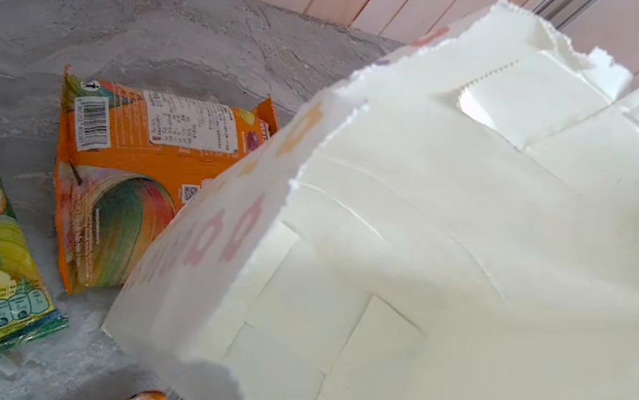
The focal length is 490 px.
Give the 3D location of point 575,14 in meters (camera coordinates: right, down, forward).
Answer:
(0.359, -0.245, 0.612)

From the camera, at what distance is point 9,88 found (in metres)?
0.360

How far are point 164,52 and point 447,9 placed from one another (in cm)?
35.1

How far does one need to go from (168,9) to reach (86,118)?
0.149 meters

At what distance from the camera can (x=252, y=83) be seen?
1.520ft

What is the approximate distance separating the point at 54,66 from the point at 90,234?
12.5 centimetres

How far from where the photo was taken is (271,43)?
1.634 ft

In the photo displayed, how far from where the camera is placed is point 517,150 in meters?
0.174

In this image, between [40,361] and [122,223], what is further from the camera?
[122,223]

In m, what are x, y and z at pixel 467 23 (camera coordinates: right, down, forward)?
(0.045, -0.050, 0.140)

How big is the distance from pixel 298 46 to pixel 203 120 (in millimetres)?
183

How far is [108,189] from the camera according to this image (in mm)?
333

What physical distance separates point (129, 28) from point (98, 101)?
0.322 feet

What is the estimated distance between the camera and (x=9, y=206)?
1.036ft

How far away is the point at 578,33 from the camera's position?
619 mm

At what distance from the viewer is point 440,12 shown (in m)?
0.602

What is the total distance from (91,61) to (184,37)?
0.079m

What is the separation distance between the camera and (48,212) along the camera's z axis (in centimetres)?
34.0

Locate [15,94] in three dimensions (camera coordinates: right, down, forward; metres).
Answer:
(-0.183, -0.064, 0.360)
